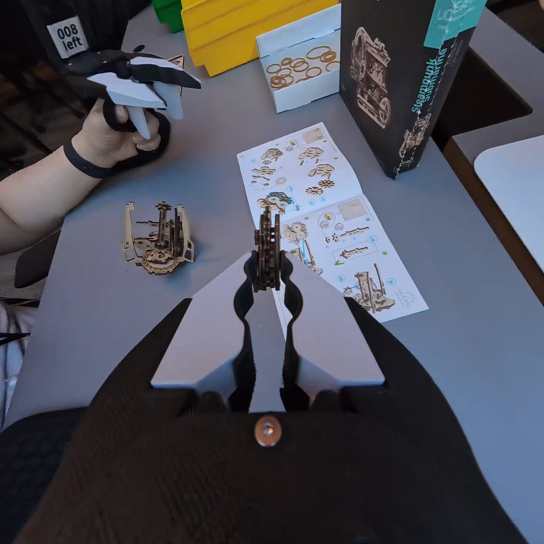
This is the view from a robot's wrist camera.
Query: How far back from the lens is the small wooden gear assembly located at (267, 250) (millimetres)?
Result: 139 mm
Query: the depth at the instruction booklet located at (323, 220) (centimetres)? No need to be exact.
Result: 28 cm
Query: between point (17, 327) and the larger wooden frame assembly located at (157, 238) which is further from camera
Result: Point (17, 327)
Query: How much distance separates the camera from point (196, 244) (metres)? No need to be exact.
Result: 0.31 m
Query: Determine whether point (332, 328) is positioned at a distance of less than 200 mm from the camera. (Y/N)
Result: Y
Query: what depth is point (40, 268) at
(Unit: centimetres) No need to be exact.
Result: 52 cm
